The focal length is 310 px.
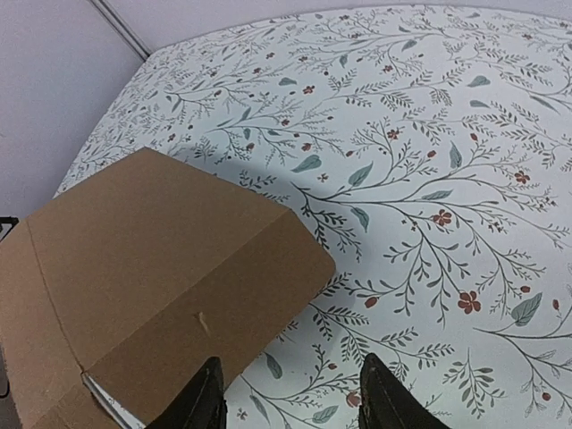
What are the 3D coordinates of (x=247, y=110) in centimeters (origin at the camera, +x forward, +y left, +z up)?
(41.2, 5.7, 14.5)

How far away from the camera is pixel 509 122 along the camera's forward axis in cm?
24.6

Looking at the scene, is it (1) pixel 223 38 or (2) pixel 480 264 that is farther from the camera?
(1) pixel 223 38

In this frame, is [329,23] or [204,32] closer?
[329,23]

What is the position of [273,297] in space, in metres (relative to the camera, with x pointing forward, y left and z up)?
(0.192, 0.009, -0.054)

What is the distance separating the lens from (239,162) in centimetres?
36.7

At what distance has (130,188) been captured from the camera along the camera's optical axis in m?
0.282

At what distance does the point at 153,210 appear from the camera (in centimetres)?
24.3

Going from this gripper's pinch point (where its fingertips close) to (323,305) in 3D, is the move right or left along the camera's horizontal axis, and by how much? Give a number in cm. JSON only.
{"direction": "right", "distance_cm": 2.9}

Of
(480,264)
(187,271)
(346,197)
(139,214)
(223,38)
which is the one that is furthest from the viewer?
(223,38)

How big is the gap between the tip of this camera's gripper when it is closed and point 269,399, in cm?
16.9

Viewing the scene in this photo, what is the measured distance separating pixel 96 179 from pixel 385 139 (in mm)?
334

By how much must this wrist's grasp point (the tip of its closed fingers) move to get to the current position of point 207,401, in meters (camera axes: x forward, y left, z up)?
(-0.020, 0.024, -0.001)

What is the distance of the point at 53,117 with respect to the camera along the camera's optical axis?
60.2cm

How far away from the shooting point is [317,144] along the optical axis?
1.084 ft

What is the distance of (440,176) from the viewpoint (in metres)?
0.255

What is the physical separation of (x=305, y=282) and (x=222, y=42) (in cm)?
57.2

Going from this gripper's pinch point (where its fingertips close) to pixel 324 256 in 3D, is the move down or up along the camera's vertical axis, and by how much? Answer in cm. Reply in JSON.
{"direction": "up", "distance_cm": 2.1}

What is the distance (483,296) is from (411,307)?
60mm

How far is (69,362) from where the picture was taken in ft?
0.427

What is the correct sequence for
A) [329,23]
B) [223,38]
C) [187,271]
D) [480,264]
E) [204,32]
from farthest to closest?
1. [204,32]
2. [223,38]
3. [329,23]
4. [480,264]
5. [187,271]

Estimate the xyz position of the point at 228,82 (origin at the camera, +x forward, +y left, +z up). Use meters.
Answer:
(0.474, 0.099, 0.218)

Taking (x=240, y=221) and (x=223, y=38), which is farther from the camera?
(x=223, y=38)

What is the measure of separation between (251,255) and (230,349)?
0.062 metres

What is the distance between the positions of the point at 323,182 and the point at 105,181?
0.245 metres

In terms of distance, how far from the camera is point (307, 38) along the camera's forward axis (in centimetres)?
44.7

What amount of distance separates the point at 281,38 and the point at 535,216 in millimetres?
474
